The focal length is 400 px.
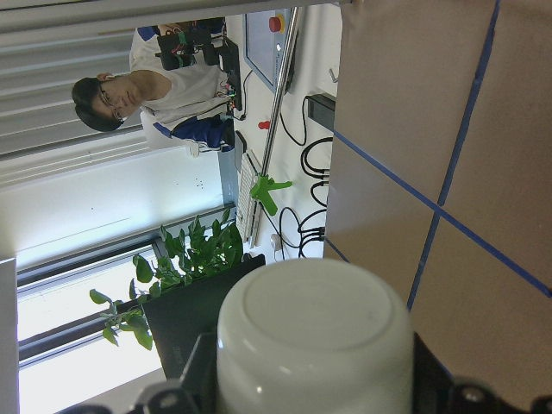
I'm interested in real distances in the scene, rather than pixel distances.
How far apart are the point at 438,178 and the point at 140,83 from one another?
1.216m

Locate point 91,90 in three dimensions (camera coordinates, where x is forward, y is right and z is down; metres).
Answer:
(1.330, -0.617, -0.388)

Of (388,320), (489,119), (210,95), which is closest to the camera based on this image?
(388,320)

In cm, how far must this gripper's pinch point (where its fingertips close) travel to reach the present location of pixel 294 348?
6.1

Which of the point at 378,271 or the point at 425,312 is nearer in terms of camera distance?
the point at 425,312

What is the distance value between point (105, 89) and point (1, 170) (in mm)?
2400

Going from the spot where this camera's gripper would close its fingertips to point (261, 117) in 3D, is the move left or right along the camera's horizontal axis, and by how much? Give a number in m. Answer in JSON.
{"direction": "left", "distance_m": 0.056}

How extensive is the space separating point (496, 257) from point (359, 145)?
26.0cm

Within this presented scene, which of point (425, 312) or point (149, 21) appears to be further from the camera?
point (425, 312)

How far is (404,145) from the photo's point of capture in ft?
1.750

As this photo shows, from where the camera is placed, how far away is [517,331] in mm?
458

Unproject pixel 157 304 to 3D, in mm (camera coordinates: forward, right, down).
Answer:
(911, -273, 220)

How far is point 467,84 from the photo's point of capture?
0.421 m

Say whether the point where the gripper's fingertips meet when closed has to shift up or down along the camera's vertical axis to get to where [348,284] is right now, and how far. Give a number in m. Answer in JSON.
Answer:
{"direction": "up", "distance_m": 0.033}

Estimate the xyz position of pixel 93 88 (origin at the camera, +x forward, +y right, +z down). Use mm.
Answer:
(1332, -612, -395)

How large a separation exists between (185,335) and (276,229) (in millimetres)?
422

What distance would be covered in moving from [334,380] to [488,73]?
1.300 feet

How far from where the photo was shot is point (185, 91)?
1.488 m

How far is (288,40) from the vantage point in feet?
2.597

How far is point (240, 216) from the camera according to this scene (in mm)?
1510

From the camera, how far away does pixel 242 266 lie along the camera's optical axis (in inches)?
39.32

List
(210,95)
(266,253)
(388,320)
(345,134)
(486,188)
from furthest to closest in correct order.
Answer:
(210,95)
(266,253)
(345,134)
(486,188)
(388,320)

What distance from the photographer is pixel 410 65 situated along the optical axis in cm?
48.3

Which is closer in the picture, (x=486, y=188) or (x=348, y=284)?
(x=348, y=284)

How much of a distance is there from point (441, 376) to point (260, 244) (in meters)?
1.355

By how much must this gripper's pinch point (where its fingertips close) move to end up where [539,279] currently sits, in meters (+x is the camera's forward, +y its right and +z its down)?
(0.252, 0.258, 0.018)

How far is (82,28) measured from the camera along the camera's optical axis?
15.60 inches
